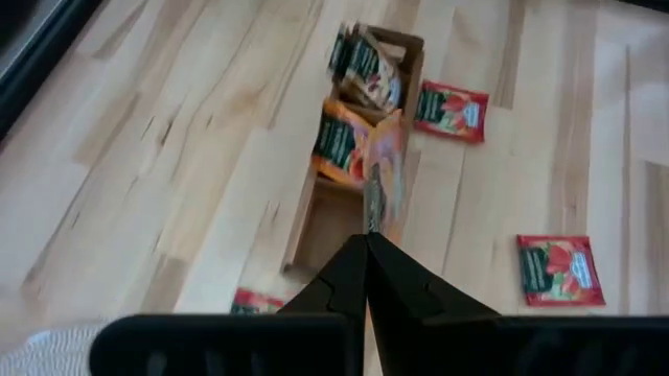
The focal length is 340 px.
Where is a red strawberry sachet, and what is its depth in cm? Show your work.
Location: (560, 281)
Endpoints: (521, 271), (594, 269)
Apparent span = sqrt((594 - 521)^2 + (271 - 269)^2) = 73 px
Physical span ≈ 7.1 cm
Depth = focal length * physical span / apparent span = 340 * 7.1 / 73 = 33.1 cm
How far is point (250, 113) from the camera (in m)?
0.357
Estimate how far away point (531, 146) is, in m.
0.363
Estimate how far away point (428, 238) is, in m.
0.323
